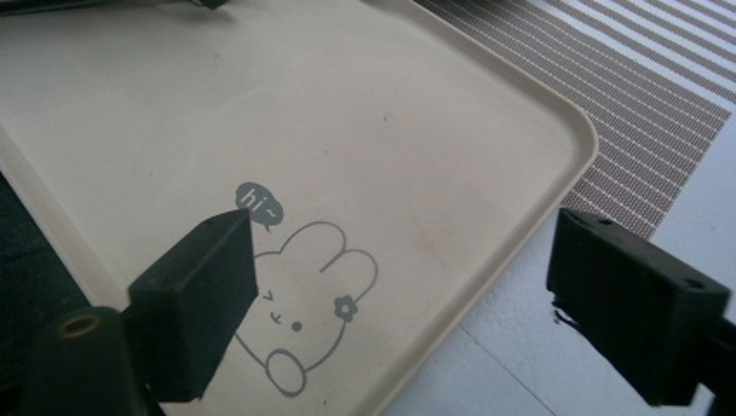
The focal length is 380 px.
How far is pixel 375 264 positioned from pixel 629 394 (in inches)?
5.11

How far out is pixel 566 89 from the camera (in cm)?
26.0

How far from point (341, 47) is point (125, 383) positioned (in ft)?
0.835

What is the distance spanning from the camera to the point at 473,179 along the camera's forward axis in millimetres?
218

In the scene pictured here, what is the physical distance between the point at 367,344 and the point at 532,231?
10.1 centimetres

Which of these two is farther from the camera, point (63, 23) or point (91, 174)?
point (63, 23)

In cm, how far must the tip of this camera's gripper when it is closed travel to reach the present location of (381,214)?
9.2

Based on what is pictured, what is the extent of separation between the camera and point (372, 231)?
0.199m

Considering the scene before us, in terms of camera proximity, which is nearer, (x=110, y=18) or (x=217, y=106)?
(x=217, y=106)

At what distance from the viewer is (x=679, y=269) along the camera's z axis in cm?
7.0

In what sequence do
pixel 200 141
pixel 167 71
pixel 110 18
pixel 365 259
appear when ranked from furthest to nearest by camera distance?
1. pixel 110 18
2. pixel 167 71
3. pixel 200 141
4. pixel 365 259

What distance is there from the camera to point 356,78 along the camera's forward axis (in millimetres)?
250

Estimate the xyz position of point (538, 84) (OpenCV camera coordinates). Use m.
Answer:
(0.112, -0.080, 0.244)

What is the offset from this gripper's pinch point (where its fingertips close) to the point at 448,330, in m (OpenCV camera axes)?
(0.027, 0.048, 0.056)

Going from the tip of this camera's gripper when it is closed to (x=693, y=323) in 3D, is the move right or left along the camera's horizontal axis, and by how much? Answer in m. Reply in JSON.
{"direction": "right", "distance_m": 0.048}

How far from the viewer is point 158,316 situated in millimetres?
64

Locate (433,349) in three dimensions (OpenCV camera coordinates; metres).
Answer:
(0.029, 0.062, 0.164)

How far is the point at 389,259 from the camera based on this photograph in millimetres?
192

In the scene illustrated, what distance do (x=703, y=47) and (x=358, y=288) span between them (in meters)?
0.331

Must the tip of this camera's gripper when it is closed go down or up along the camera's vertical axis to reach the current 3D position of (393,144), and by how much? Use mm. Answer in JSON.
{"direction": "up", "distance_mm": 44}

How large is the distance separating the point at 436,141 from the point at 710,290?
175 mm

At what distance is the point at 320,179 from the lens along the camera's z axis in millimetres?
212

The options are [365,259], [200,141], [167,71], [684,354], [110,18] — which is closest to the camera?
[684,354]

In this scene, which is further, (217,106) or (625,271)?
(217,106)

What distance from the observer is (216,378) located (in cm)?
16.1

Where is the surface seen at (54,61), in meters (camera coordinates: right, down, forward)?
(-0.203, -0.095, 0.243)

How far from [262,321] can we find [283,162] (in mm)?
90
